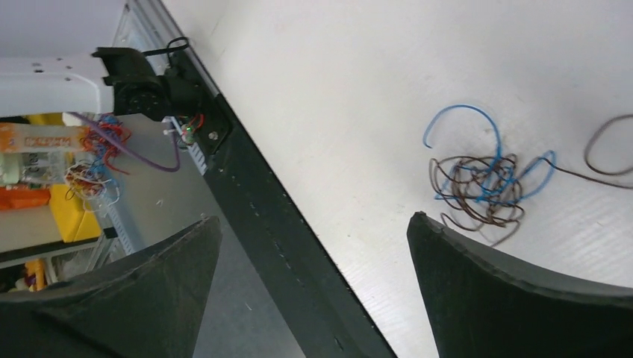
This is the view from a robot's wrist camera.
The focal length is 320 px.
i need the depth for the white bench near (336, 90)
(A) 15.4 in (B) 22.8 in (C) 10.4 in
(A) 15.4 in
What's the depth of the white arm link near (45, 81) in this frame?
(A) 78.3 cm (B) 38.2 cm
(B) 38.2 cm
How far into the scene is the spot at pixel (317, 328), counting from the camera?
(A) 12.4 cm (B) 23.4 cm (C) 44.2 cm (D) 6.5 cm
(C) 44.2 cm
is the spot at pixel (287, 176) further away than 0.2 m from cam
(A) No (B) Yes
(B) Yes
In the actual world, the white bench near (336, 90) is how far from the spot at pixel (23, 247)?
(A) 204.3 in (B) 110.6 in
(B) 110.6 in
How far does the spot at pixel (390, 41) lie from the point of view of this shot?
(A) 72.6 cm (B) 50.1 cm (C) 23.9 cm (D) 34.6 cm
(D) 34.6 cm
